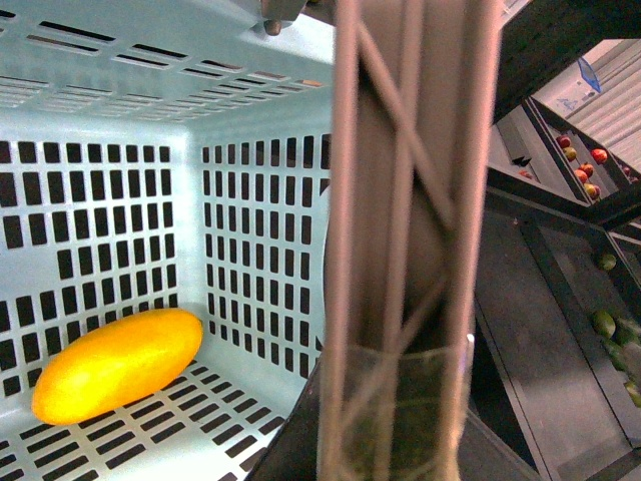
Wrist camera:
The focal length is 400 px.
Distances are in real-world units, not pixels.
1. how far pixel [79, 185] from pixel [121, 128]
0.052 meters
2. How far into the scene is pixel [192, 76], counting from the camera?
0.188 meters
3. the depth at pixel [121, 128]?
0.294 meters
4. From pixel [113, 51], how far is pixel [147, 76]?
0.036 meters
